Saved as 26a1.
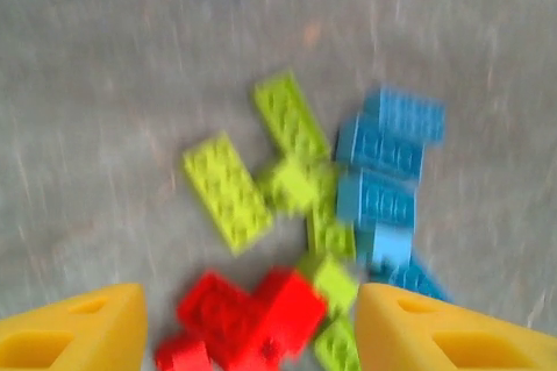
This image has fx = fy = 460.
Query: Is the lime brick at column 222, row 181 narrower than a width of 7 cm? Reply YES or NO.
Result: YES
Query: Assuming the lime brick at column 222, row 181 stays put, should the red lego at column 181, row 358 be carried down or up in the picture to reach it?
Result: up
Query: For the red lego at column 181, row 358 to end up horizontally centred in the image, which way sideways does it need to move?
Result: right
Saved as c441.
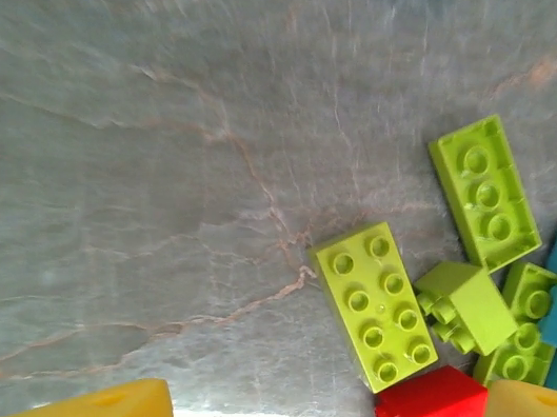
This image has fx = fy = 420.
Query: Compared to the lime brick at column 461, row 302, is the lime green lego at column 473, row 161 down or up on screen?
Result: up
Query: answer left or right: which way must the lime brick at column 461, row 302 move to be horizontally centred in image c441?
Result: left
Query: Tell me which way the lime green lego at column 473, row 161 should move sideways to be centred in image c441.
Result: left
